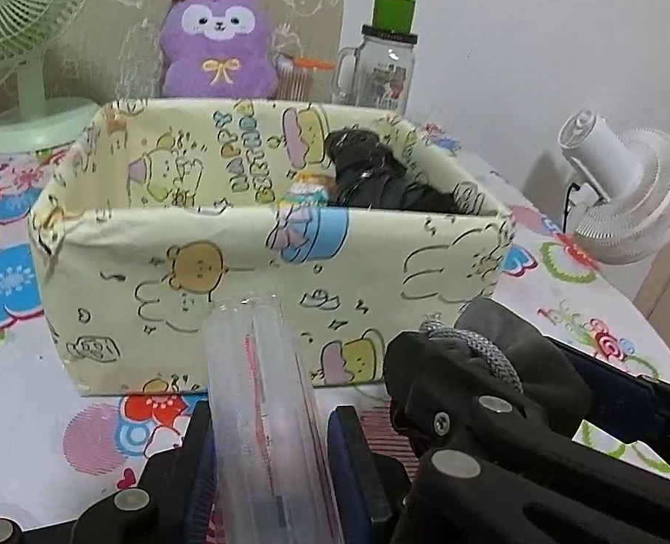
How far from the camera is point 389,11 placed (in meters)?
0.492

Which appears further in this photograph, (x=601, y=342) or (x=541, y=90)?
(x=541, y=90)

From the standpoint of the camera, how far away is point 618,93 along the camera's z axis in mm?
801

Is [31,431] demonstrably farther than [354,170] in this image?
No

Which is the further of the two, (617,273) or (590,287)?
(617,273)

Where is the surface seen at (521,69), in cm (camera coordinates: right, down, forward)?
(35.2, -37.0, 72.3)

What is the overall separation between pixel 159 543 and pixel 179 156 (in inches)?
9.94

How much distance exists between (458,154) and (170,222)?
19.76 inches

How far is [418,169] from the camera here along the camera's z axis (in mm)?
257

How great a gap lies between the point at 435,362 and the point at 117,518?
0.250 ft

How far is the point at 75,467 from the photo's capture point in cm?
15.6

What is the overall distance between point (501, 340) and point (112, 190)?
219 mm

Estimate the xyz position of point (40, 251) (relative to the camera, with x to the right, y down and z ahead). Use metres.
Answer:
(-0.099, -0.008, 0.130)

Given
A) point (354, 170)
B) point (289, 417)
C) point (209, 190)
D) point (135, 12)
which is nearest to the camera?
point (289, 417)

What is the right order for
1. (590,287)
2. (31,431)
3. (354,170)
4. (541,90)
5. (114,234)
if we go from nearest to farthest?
(114,234)
(31,431)
(354,170)
(590,287)
(541,90)

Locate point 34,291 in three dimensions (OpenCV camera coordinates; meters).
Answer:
(-0.186, 0.010, 0.237)

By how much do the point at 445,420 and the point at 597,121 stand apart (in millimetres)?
761

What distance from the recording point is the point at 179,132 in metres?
0.264

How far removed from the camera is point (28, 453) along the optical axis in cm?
15.3

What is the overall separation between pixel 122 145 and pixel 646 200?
781mm

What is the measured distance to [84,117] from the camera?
1.521 feet

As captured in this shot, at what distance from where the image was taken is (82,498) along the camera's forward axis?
14.5 cm

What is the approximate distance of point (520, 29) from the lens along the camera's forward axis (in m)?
0.675
